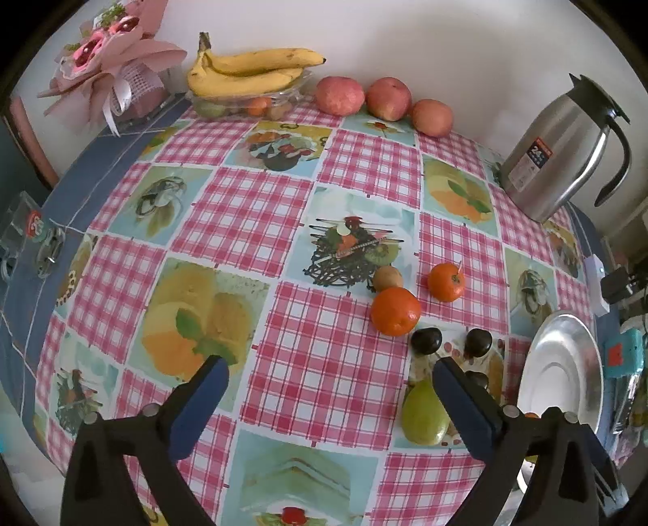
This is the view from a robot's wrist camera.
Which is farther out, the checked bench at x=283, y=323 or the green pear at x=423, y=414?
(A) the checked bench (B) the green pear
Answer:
A
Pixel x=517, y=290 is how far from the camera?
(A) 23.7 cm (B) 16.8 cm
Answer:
A
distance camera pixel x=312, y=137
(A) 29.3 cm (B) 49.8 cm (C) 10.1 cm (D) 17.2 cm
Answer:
A
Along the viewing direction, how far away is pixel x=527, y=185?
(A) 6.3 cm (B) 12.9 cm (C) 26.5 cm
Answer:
C
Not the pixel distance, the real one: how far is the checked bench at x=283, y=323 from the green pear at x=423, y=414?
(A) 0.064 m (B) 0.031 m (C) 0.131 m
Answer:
C
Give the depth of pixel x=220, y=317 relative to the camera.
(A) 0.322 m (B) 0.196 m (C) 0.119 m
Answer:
B
